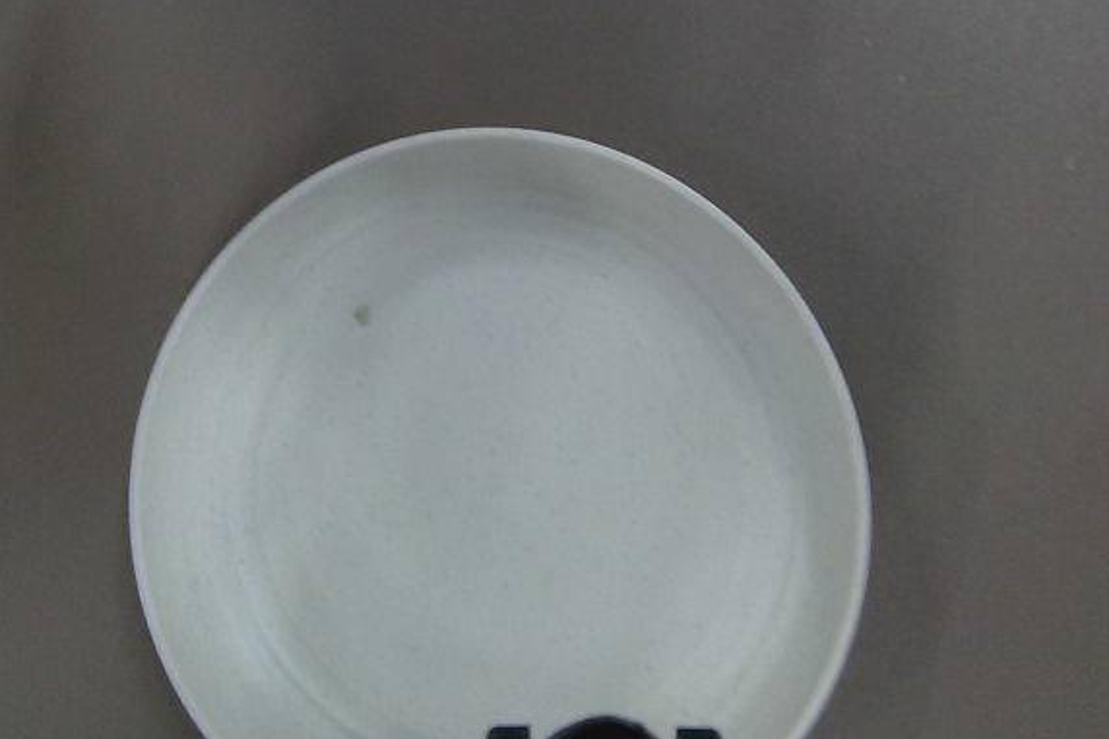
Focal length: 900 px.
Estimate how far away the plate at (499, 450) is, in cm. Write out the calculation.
Physical span ≈ 18.8 cm
Edges: (134, 442), (859, 442)
Span in pixels = 859 - 134 = 725 px
Distance from the camera = focal length * physical span / span in pixels = 900 * 18.8 / 725 = 23.3 cm
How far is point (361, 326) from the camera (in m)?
0.24
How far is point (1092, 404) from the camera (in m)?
0.23
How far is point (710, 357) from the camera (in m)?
0.23
